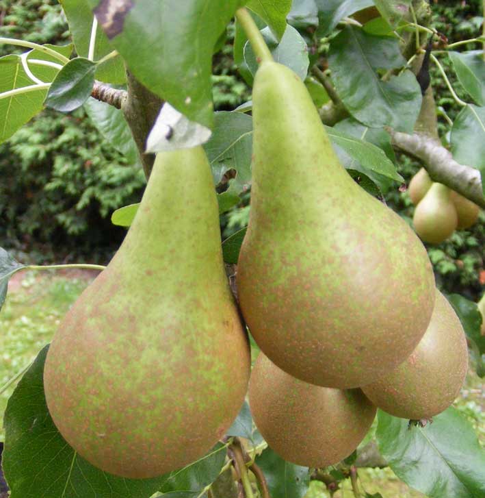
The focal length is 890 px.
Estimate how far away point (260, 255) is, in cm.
30.1
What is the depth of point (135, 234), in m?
0.311
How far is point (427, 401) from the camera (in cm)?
38.3
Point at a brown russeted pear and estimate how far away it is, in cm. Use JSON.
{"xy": [153, 335], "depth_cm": 28.6}
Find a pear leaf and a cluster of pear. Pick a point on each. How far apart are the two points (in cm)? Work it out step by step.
Pear leaf: pixel (72, 85), depth ≈ 32.5 cm
Cluster of pear: pixel (290, 304), depth ≈ 29.3 cm
Gap in the image plane ≈ 11.0 cm
Depth gap = 32.5 - 29.3 = 3.2 cm
Distance = √(gap in the image plane² + depth gap²) = √(11.0² + 3.2²) = 11.5 cm
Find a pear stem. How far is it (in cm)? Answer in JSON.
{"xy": [254, 35], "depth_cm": 29.6}
